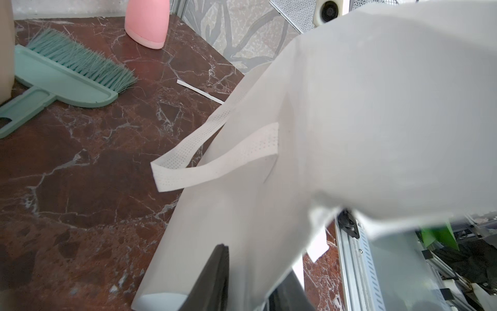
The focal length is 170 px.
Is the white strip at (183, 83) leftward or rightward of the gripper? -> left
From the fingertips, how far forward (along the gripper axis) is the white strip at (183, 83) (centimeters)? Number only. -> 37.9
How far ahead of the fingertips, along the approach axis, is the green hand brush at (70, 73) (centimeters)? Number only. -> 21.9
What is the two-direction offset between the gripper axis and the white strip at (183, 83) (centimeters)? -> left 15.1, then up 4.3
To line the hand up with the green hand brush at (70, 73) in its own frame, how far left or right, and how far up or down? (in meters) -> left 0.264, then up 0.072
